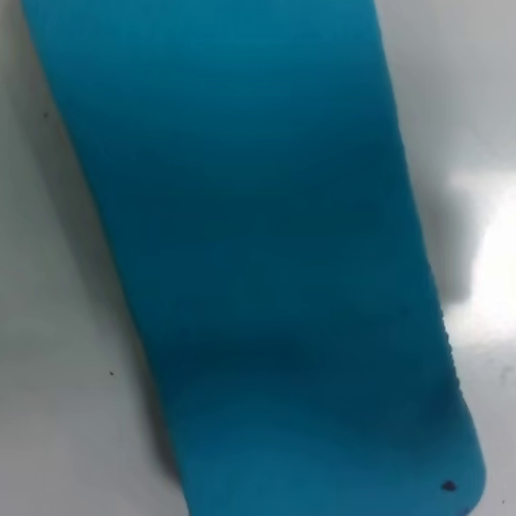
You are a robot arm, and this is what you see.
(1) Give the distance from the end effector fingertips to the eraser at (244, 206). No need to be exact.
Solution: 0.04 metres
